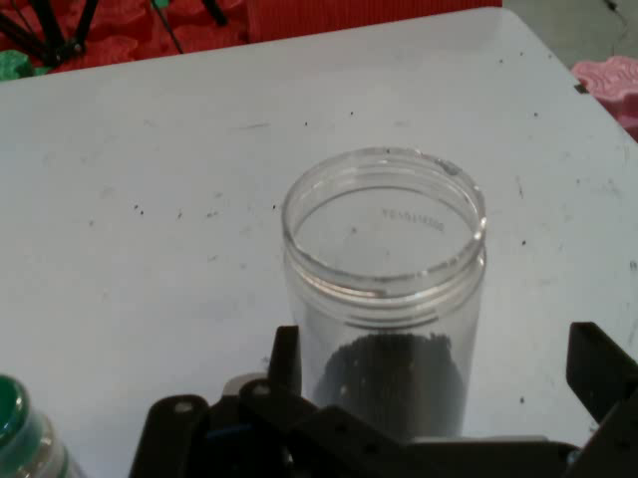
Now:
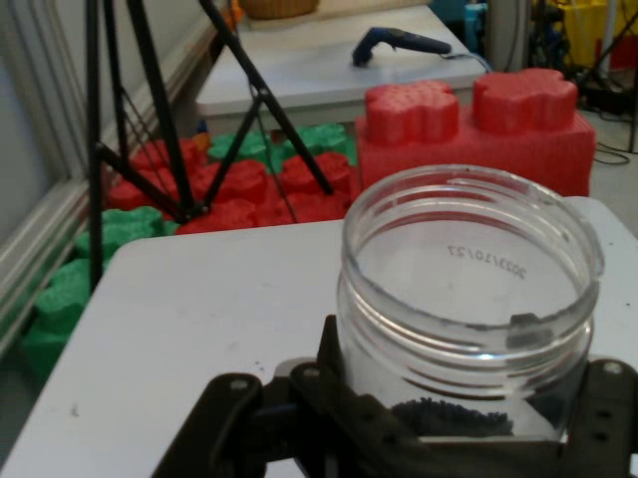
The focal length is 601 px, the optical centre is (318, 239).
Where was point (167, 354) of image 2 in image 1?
[34, 205]
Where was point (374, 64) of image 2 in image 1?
out of view
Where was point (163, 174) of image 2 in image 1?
[27, 13]
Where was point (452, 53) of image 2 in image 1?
out of view
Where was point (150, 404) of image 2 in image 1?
[15, 260]
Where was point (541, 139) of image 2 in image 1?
out of view
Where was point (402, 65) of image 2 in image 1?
out of view
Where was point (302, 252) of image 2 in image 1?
[188, 86]
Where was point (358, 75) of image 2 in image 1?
out of view
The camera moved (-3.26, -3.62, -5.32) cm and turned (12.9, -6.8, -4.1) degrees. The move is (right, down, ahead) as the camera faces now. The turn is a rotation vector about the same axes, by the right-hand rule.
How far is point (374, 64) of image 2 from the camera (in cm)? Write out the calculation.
Match in image 1: out of view, so can't triangulate
Depth by eye ~ 142.6 cm
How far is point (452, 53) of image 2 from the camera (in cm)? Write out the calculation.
Match in image 1: out of view, so can't triangulate
Depth by eye ~ 141.8 cm
